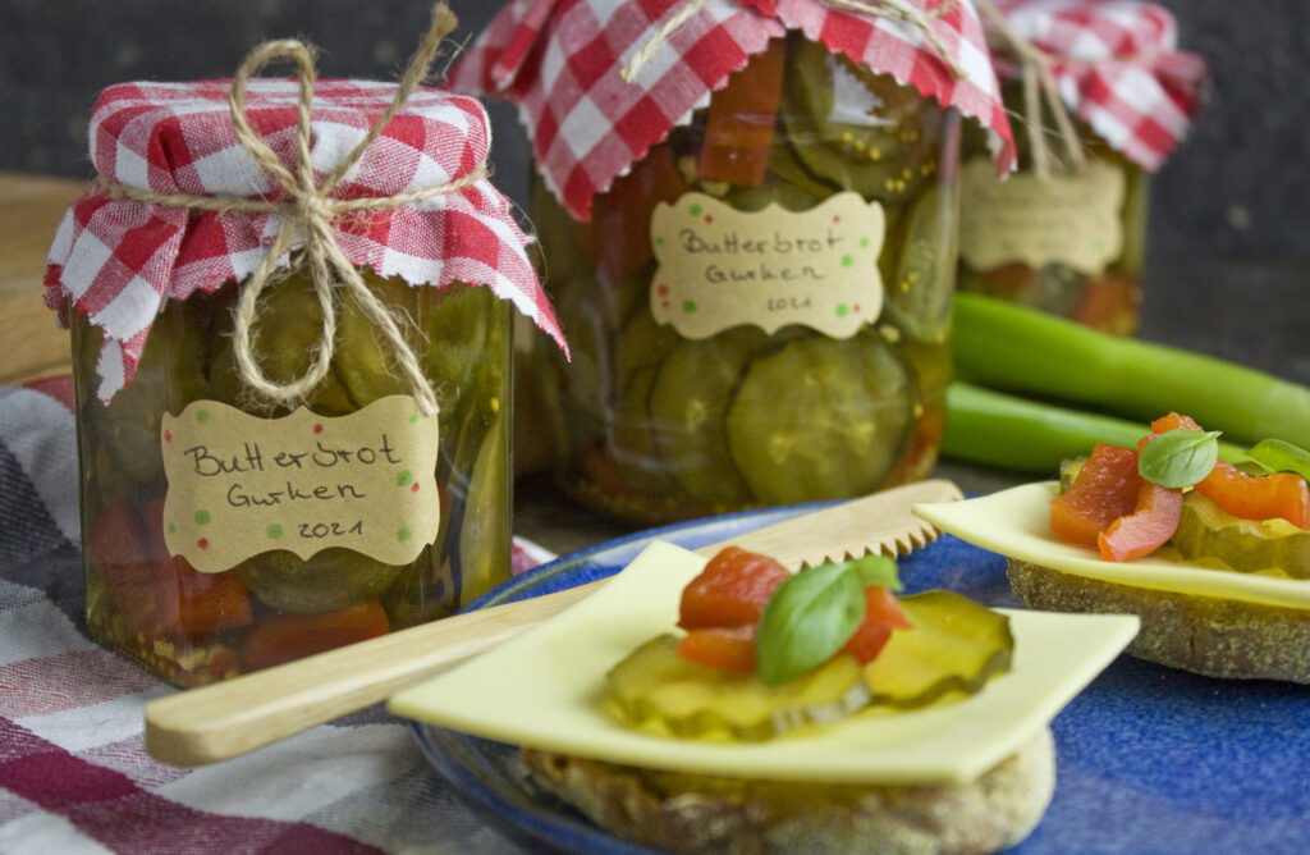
Depth estimate for the roasted red pepper piece seen at x=310, y=635, please. Use centimeters. Reply in plain English.
=> 41.2cm, roughly.
Depth estimate for the pickling jar seen at x=288, y=376, please. Use centimeters. Reply in plain English.
=> 39.8cm, roughly.
Depth estimate for the cheese slice seen at x=856, y=746, please. Use centimeters. Reply in plain English.
=> 34.2cm, roughly.
